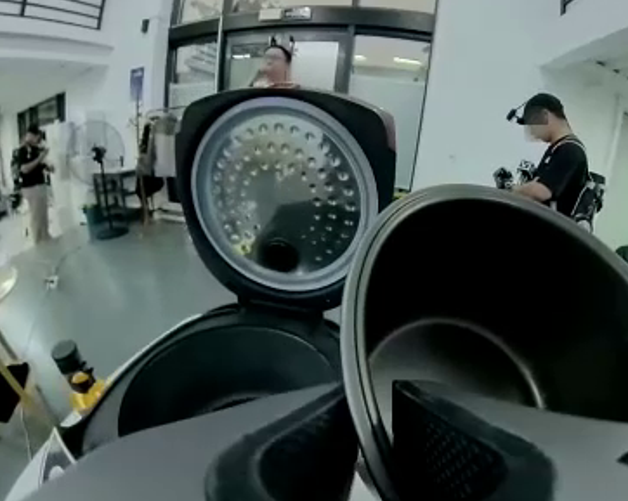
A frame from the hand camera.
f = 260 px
measured depth of the inner pot at pixel [545, 316] (m):
0.14
nearer of the spot at [254, 188] and the spot at [569, 378]:
spot at [569, 378]
the spot at [193, 65] distance from lens (m):
3.06
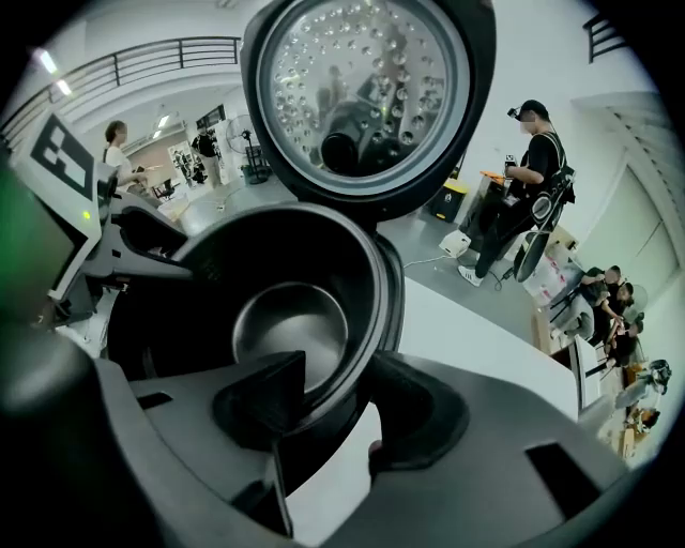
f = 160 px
measured depth of the pot at pixel [290, 321] (m):
0.18
nearer of the spot at [316, 166] and the spot at [440, 136]:
spot at [440, 136]
the spot at [422, 165] distance from lens (m):
0.12
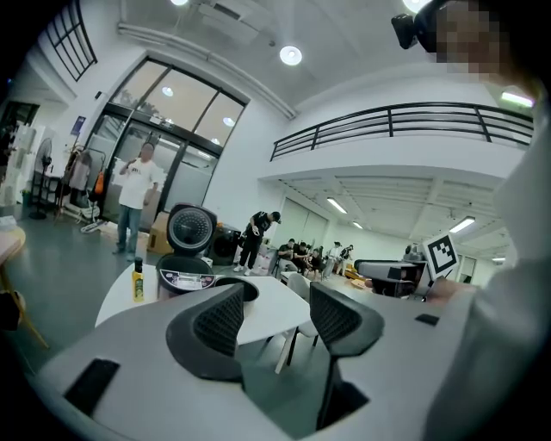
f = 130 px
measured depth of the cooker at pixel [186, 276] (m):
0.40
nearer of the spot at [291, 224] and the spot at [322, 168]:
spot at [322, 168]
the spot at [279, 208] distance from lens (m):
4.32
